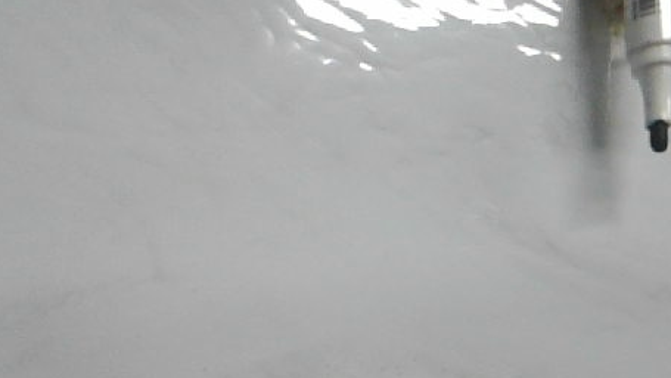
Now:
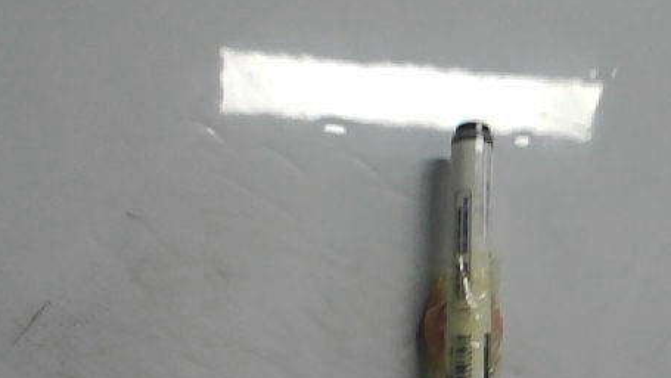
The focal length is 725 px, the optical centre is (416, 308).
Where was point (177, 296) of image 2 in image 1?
out of view
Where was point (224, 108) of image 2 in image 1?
out of view
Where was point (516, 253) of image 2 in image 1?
out of view
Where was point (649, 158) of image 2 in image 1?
out of view
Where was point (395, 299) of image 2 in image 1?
out of view
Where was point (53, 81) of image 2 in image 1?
out of view
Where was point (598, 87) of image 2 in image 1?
out of view
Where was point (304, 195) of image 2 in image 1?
out of view
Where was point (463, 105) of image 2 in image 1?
out of view
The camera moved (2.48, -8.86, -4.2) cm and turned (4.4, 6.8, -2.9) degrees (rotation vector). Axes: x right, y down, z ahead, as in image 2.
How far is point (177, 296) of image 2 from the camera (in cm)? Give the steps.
In image 1: out of view, so can't triangulate
Depth by eye ~ 23.6 cm
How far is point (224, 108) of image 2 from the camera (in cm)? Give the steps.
In image 1: out of view, so can't triangulate
Depth by eye ~ 24.9 cm
